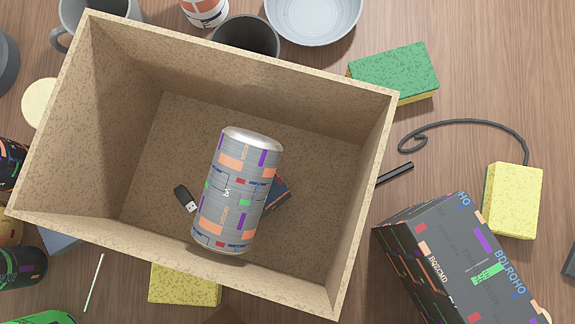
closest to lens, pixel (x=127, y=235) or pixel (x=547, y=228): pixel (x=127, y=235)
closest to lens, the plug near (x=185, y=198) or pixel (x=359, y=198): pixel (x=359, y=198)
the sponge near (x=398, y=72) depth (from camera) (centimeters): 57.7
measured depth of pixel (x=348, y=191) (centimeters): 59.0
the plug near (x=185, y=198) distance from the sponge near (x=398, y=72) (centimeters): 32.6
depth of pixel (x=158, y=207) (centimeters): 59.9
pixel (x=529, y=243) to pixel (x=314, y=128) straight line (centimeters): 31.4
